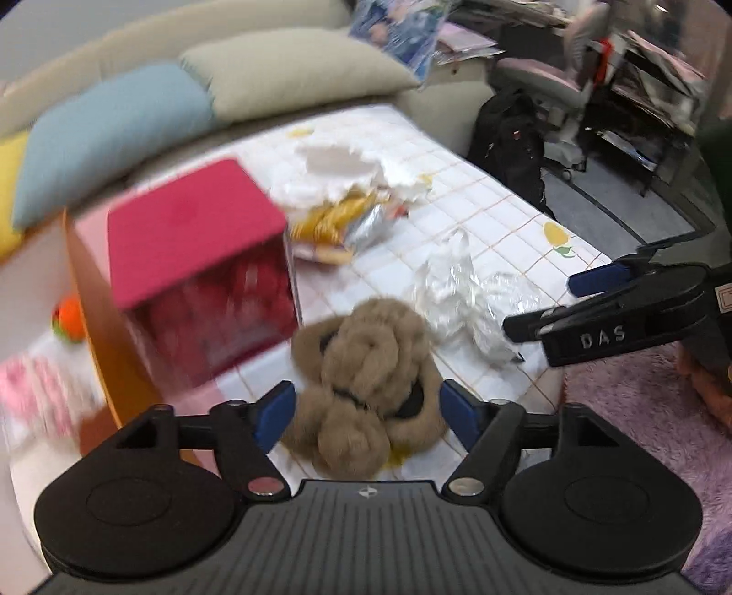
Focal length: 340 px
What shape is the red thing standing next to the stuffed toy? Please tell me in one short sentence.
It is boxy, with a flat four-sided top.
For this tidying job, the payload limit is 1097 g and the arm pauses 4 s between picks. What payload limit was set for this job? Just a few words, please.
1097 g
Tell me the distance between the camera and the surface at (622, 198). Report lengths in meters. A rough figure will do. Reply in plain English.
I'd estimate 1.25 meters.
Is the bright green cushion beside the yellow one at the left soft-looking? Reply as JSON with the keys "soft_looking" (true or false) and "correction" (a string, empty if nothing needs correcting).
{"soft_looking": true, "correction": "The cushion beside the yellow one is light blue, not bright green."}
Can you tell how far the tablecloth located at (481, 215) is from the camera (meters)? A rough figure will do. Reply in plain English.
That's 0.39 meters.
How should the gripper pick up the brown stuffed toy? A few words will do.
Squeeze gently around its middle
